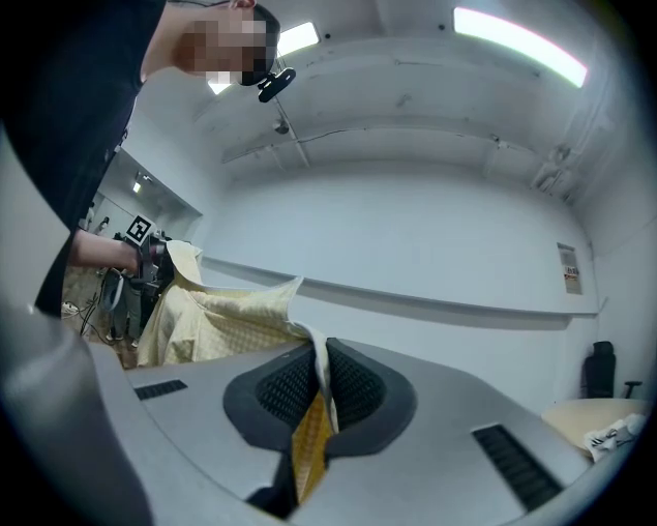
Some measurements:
**distance camera the surface at 361,264**
I'd estimate 1.30m.

**Find the depth of the surface at 354,202.**
Looks like 1.57m.

**Please compute the straight-line distance between the surface at 417,215 and the surface at 410,266.**
It comes to 0.51m.

**how far away is the surface at 410,266 from the camera in this shot**
About 1.18m from the camera.

